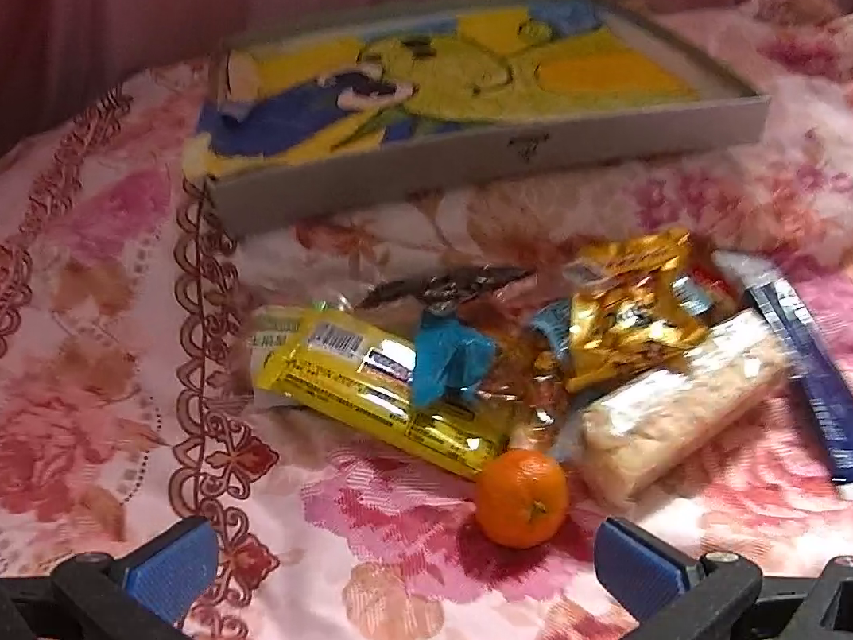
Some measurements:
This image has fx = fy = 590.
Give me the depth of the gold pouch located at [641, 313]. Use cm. 25.1 cm
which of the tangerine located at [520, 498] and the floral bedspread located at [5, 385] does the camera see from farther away the floral bedspread
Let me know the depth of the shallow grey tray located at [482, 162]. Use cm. 30.2 cm
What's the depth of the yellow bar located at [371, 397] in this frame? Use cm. 24.8 cm
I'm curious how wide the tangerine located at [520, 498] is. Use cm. 3.7 cm
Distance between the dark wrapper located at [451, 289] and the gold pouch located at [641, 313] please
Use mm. 92 mm
